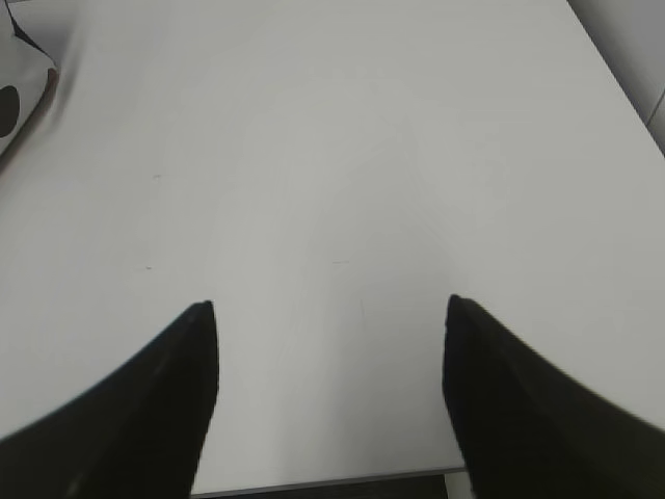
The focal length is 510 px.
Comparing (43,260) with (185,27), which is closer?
(43,260)

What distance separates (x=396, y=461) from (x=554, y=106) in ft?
1.173

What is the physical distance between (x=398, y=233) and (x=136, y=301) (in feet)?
0.682

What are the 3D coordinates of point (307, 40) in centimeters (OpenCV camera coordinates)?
(-3.1, -20.9, 56.2)

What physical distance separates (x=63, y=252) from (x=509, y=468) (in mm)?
407

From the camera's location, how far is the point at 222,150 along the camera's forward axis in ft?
1.538

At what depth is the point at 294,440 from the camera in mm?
326

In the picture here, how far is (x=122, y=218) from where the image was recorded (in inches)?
16.76

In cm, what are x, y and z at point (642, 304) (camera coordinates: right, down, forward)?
(22.2, 5.3, 37.1)

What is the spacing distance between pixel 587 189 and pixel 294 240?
0.250 metres

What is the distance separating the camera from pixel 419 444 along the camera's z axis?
0.323m

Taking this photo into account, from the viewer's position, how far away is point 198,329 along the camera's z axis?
4.05 inches

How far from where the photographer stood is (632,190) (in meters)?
0.430

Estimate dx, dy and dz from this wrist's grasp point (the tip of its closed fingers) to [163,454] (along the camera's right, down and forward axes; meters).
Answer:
(-0.027, 0.012, -0.035)

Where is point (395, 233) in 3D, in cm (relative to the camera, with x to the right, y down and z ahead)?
(4.9, 0.2, 41.2)

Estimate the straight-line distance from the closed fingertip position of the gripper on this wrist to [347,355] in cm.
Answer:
24.3

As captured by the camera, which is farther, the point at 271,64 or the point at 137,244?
the point at 271,64

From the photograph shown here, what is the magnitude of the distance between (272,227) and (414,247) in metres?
0.116

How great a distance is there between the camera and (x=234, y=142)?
0.475 metres

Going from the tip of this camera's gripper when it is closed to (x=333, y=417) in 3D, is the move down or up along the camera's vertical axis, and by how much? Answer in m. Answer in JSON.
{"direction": "down", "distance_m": 0.096}

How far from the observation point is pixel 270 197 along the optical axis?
0.436 m

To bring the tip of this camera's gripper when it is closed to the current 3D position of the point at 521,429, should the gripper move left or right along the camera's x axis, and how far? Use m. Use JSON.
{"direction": "right", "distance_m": 0.030}

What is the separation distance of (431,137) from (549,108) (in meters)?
0.120

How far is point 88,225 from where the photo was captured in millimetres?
423

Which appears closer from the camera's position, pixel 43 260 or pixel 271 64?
pixel 43 260
